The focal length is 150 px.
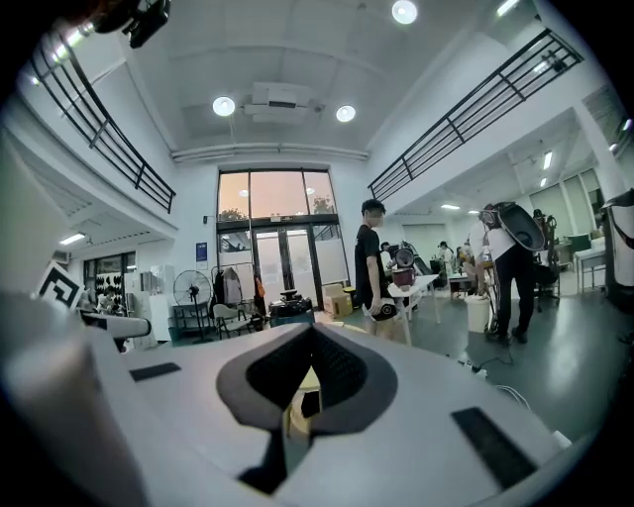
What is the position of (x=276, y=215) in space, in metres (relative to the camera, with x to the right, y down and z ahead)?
(-1.065, -0.957, 3.963)

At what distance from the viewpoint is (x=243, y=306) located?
3.239 m

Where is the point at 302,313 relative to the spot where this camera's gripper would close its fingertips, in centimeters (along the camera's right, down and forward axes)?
(-5.7, 25.4, 58.6)

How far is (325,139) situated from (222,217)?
3963 millimetres

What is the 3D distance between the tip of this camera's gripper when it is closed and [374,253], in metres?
1.142

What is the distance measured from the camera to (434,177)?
249.7 centimetres

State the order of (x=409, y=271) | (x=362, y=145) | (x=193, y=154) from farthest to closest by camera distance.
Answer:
(x=362, y=145)
(x=193, y=154)
(x=409, y=271)

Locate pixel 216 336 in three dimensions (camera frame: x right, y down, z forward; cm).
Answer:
(-204.3, 177.1, 249.4)

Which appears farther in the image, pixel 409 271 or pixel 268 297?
pixel 268 297

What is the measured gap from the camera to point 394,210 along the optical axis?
12.313 feet

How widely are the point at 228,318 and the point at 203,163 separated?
4232mm

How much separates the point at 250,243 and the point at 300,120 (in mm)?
3596

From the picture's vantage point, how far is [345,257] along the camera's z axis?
14.033 ft

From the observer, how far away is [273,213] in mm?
4034

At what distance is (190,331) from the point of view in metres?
2.472

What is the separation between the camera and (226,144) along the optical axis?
3541 millimetres

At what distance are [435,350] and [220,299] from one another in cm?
372.6

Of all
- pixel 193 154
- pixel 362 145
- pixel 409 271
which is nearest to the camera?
pixel 409 271

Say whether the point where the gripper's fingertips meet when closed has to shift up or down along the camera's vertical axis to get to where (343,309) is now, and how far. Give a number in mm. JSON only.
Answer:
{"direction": "down", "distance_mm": 1263}

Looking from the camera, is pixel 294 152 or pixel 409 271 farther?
pixel 294 152

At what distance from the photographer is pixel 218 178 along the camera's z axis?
372.4cm

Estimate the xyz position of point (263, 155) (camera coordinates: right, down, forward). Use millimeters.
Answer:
(-1568, -2809, 3884)

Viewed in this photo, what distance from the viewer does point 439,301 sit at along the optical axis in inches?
101.87

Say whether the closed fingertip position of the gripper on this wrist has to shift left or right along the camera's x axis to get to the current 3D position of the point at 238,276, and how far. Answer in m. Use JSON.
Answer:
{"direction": "left", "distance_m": 1.851}

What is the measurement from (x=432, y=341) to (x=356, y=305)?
86.20 inches

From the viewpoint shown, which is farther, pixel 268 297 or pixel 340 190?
pixel 340 190

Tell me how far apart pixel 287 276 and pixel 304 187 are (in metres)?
2.729
